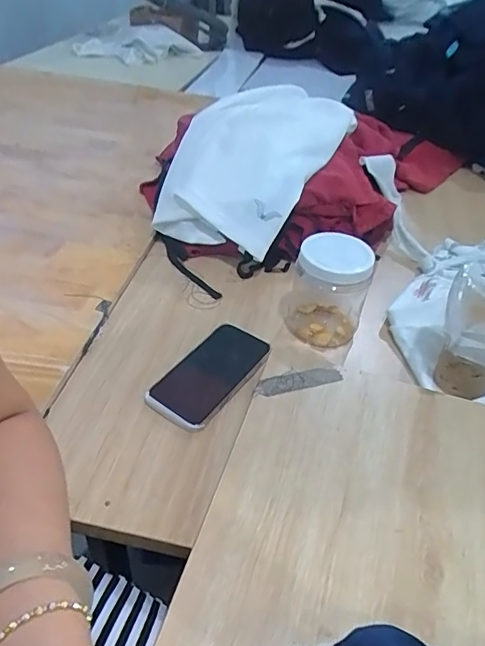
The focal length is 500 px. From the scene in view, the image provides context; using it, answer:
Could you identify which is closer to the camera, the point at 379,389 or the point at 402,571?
the point at 402,571

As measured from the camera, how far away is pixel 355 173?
0.804 m

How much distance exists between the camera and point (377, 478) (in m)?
0.467

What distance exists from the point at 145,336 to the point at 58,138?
0.647m

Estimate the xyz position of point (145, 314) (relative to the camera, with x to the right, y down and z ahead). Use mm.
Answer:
(-131, -12, 671)

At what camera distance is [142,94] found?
1.301 metres

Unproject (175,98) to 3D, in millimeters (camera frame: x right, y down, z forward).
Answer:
(-170, -569, 1261)

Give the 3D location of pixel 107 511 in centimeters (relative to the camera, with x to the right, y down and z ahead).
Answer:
(-12.7, 17.7, 46.7)

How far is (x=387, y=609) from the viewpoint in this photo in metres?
0.385

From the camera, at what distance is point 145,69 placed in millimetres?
1450

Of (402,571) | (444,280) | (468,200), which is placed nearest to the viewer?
(402,571)

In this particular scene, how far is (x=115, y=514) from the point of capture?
465mm

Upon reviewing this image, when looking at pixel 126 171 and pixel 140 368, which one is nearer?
pixel 140 368

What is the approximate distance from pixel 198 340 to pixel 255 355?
0.078 m

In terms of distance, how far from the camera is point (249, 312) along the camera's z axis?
69.9 cm

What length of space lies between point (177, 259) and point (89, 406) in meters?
0.282

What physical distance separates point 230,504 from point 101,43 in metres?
1.524

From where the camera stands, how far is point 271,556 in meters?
0.404

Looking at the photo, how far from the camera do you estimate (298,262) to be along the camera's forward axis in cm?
60.5

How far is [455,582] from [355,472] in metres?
0.117

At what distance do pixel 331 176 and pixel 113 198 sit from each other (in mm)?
381

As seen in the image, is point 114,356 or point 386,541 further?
point 114,356

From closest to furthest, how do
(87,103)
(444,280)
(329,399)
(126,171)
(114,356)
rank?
(329,399)
(114,356)
(444,280)
(126,171)
(87,103)
